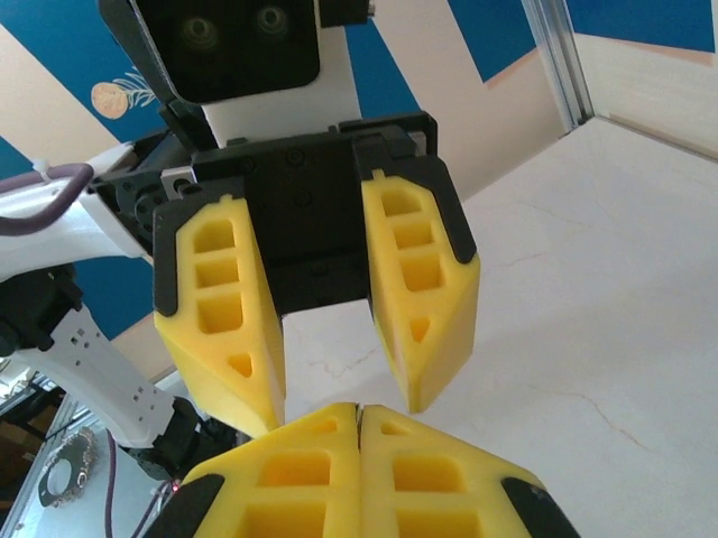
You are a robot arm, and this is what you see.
From where this photo was taken, how far away is the point at 659,63? No need to be exact. Say it as you would aloud. -> Fifty-four centimetres
Compared with the point at 678,18, is the point at 147,315 closer to the camera? Write 1 for yes and 0 for no. -> 0
how far the point at 659,63 from the point at 476,424
No need to be exact. Say it as you would aloud. -> Forty-nine centimetres
how far between the point at 678,18 and the point at 235,387
No need to be exact. Say it as you would aloud. -> Sixty-two centimetres
Which is farther away in this picture, the point at 476,424 or the point at 229,322? -> The point at 476,424
What's the distance to the point at 680,501 from the camera position? No need to be exact. Say it as you would aloud. -> Thirty-three centimetres
What's the distance to the point at 235,387 from the camera position? No need to be exact. Say it as you would aloud. -> Ten centimetres
